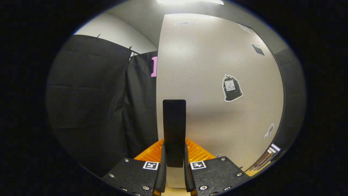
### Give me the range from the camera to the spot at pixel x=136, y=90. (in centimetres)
Approximately 93.7 centimetres

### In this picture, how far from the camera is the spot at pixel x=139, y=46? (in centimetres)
Approximately 129.6 centimetres

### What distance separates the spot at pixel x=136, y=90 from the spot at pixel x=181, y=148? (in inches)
Approximately 38.1 inches

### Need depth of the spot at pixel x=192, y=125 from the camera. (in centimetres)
Approximately 14.4 centimetres

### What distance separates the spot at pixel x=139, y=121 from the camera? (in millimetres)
Approximately 870 millimetres

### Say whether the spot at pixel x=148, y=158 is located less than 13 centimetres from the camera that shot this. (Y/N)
Y

